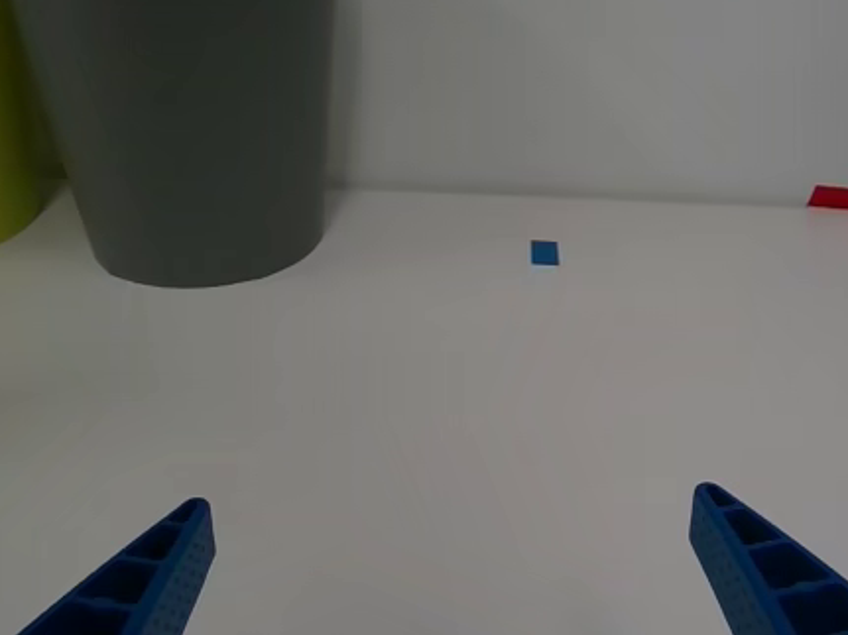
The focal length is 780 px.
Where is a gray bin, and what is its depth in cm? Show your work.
Pixel: (181, 77)
Edge pixels: (37, 80), (326, 87)
Size in pixels = sqrt((326 - 37)^2 + (87 - 80)^2) = 289 px
Physical size: about 17.1 cm
Distance from the camera = focal length * physical size / size in pixels = 780 * 17.1 / 289 = 46.2 cm
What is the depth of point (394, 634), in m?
0.279
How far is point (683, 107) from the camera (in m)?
0.581
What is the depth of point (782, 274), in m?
0.513
